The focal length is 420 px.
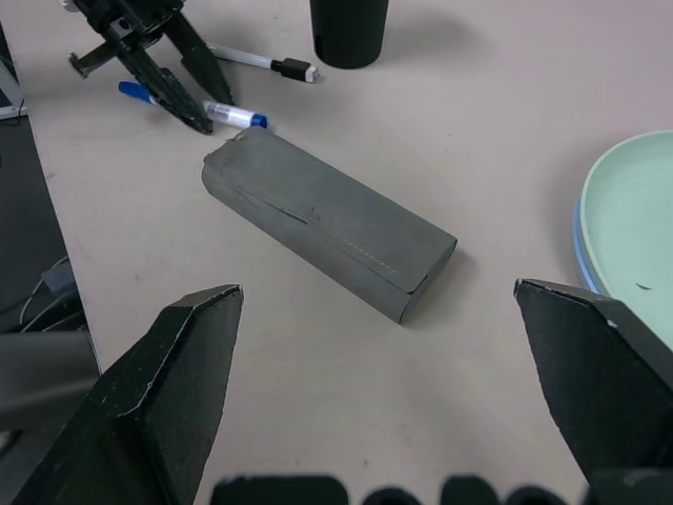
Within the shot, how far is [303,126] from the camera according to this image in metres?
0.31

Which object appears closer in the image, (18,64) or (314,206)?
(314,206)

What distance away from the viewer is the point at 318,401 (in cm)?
20.3

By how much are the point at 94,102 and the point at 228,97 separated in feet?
0.37

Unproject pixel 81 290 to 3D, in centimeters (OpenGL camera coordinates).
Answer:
(-14.5, -2.2, -23.8)

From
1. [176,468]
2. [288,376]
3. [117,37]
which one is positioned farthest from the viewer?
[117,37]

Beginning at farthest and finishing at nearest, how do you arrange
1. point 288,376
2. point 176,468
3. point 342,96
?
point 342,96, point 288,376, point 176,468

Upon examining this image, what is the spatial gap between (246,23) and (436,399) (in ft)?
1.21

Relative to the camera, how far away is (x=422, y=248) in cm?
22.1

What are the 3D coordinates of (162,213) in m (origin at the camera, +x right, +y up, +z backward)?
(-0.110, 0.026, -0.269)

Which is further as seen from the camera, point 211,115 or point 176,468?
point 211,115

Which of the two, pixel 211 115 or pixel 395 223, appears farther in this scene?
pixel 211 115

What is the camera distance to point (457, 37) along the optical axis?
381 mm

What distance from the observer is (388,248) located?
0.22 m

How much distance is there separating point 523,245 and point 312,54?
9.60 inches

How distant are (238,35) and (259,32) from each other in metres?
0.02

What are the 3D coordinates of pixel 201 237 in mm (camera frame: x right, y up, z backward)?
(-81, 9, -258)

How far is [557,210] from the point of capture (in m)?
0.27

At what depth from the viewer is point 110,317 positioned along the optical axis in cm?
22.9

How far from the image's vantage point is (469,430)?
0.20 meters

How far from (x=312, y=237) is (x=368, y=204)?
1.46 inches

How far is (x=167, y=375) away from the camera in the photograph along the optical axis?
0.06 m

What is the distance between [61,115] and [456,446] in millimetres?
361
